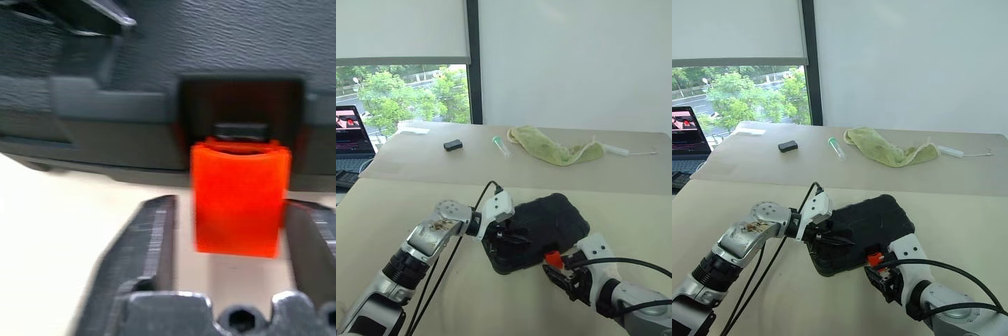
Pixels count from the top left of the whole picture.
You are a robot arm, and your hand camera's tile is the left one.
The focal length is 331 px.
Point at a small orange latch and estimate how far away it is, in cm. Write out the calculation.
Pixel: (239, 195)
Edge pixels: (192, 193), (284, 200)
Size in the image = sqrt((284 - 192)^2 + (200 - 193)^2) = 92 px
True size: about 2.9 cm
Depth = focal length * true size / size in the image = 331 * 2.9 / 92 = 10.4 cm
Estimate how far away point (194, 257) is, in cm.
12.2
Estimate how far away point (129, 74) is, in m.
0.092
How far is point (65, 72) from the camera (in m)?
0.094
